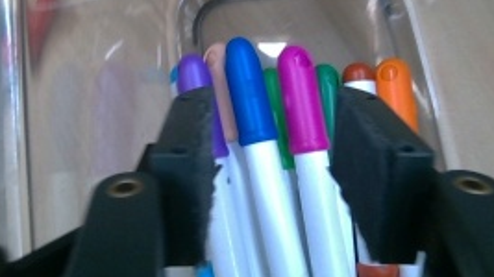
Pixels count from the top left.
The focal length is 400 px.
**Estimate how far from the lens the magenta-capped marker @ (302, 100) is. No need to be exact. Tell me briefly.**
Approximately 17 cm.

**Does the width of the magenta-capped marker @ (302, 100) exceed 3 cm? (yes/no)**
No.

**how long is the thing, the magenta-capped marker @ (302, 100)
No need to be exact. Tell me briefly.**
I'd put the magenta-capped marker @ (302, 100) at 5 cm.

